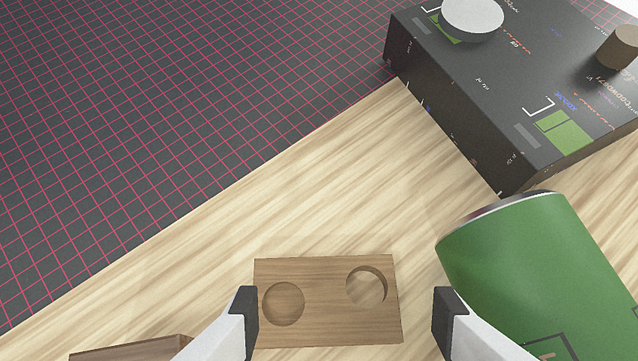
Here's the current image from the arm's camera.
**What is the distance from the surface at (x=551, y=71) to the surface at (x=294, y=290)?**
23.0 cm

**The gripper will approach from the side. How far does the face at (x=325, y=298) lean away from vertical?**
90 deg

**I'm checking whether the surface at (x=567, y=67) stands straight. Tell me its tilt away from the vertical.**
90 deg

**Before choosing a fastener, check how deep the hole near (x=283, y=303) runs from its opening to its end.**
0.6 cm

